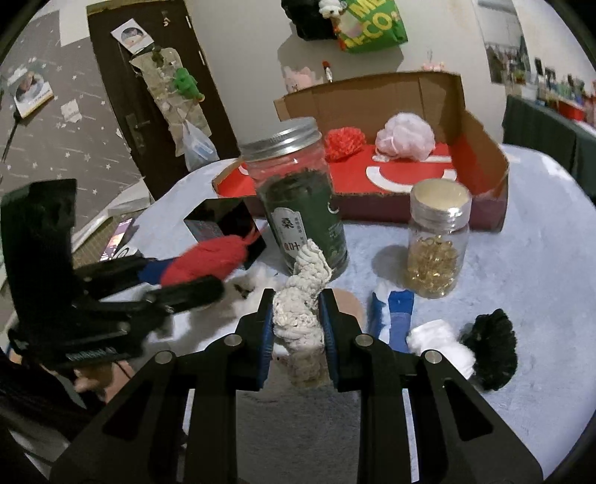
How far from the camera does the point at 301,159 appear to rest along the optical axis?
135 mm

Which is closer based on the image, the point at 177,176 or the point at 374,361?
the point at 374,361

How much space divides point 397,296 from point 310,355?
82mm

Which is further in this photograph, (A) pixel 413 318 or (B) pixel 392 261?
(B) pixel 392 261

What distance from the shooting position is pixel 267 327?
8.7 cm

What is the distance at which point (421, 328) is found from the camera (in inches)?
4.61

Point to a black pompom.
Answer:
(491, 346)

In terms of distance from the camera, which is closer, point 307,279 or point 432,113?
point 307,279

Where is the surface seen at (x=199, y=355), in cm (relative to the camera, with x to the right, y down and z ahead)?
(-3.6, 4.4, 7.3)

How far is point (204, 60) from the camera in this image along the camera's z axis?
120.2 centimetres

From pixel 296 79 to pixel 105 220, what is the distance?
124.7 cm

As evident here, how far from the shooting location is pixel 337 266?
18.7cm

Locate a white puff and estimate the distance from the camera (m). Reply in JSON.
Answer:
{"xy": [439, 343], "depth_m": 0.103}

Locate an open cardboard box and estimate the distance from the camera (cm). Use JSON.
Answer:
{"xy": [480, 130], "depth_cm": 18.6}

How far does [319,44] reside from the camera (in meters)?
0.927

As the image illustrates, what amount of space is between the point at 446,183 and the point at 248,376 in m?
0.148

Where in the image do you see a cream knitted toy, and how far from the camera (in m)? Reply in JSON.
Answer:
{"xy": [301, 305], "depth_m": 0.102}

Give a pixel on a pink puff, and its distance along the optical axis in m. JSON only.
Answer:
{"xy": [405, 136], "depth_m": 0.293}

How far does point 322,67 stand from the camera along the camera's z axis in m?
1.028

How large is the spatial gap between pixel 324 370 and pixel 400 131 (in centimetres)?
33.6

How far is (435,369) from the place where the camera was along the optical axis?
0.184 feet

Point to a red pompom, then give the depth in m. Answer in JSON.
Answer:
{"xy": [344, 142], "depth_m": 0.350}

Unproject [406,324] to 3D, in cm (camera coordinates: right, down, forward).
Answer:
(7.0, 5.5, 12.5)
